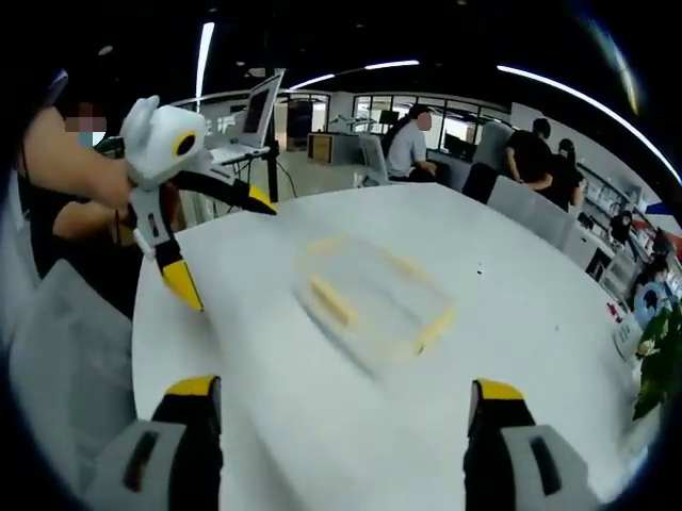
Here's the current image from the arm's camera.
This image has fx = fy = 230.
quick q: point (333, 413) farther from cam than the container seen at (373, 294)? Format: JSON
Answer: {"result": false}
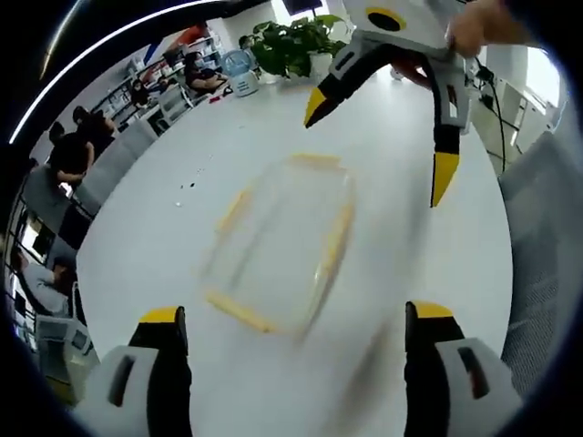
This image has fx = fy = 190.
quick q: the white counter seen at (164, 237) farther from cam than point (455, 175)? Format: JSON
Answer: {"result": true}
